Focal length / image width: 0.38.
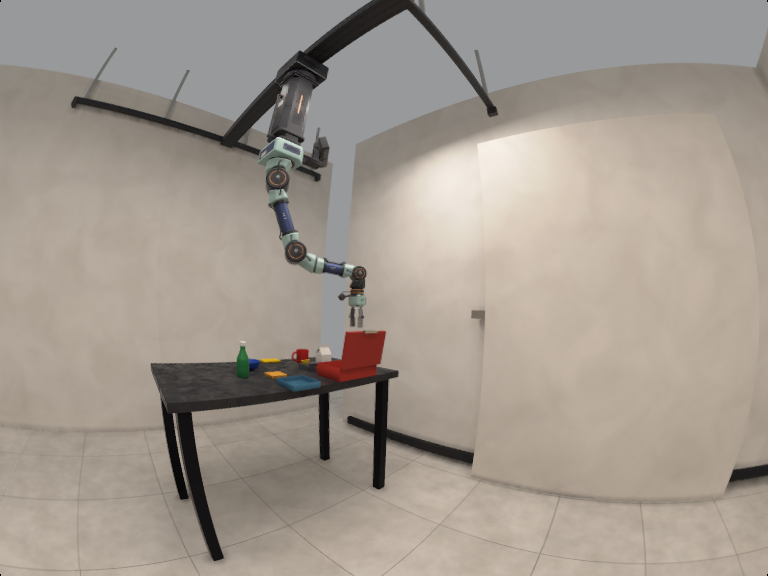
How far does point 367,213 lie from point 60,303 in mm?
2605

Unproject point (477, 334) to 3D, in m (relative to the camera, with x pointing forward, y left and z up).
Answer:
(1.742, -0.590, -0.293)

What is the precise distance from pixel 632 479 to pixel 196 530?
2.114 m

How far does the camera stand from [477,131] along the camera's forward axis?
1832mm

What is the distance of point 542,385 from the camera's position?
129.9cm

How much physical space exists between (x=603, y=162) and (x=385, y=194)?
169.2 centimetres

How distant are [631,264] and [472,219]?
3.468ft

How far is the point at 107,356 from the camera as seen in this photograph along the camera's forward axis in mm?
1336

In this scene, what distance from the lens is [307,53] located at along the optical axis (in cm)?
119.0

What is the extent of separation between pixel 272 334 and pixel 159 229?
53.28 inches

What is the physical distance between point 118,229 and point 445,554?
2.725 meters

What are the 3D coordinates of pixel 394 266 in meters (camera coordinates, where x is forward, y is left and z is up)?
(2.222, -0.081, 0.166)

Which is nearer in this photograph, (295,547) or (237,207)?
(295,547)

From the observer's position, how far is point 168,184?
1723 millimetres

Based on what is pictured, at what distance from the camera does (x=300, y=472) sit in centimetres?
147.4

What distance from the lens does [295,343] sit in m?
2.666

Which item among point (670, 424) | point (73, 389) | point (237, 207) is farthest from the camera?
point (237, 207)

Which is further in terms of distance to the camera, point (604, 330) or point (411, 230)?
point (411, 230)

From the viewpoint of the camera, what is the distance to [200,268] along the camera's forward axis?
1973mm

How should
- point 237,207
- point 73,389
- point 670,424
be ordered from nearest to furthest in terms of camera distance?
point 670,424 < point 73,389 < point 237,207

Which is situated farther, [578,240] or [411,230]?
[411,230]

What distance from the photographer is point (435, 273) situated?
6.505 feet

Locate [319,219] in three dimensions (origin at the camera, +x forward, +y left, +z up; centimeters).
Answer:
(293.8, 68.1, 72.3)
